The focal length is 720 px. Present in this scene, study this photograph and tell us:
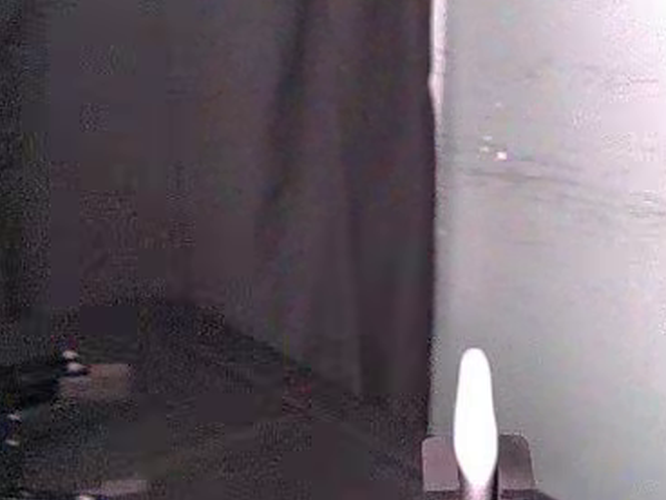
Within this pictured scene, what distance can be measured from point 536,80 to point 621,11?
0.405ft

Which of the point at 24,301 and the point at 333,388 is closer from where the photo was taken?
the point at 333,388

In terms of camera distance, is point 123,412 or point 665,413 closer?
point 123,412

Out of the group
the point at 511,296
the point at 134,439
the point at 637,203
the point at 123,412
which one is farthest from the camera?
the point at 511,296

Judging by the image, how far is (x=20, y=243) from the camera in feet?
2.576

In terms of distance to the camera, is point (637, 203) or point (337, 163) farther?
point (337, 163)

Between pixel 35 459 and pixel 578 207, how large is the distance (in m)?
0.556

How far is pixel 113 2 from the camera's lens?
0.743m

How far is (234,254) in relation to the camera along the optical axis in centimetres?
88.7

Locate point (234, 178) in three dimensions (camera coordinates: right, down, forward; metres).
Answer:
(-0.114, -0.085, 0.857)

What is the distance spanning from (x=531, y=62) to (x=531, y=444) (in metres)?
0.458

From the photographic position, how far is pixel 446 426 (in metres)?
0.968

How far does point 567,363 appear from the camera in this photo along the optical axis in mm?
803

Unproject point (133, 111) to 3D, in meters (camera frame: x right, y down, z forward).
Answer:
(-0.213, -0.150, 0.791)

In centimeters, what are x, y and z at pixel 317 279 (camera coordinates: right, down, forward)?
(-1.7, 3.6, 91.3)

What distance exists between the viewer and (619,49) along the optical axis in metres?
0.683

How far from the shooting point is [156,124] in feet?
2.646

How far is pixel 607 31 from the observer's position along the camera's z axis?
68.9 centimetres

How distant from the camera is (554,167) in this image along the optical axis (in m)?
0.768

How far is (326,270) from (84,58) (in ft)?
1.207

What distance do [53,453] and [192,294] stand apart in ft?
1.123

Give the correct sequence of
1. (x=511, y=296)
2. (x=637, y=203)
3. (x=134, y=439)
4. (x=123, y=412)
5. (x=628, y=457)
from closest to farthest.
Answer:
(x=134, y=439)
(x=123, y=412)
(x=637, y=203)
(x=628, y=457)
(x=511, y=296)

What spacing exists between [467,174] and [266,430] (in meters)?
0.428
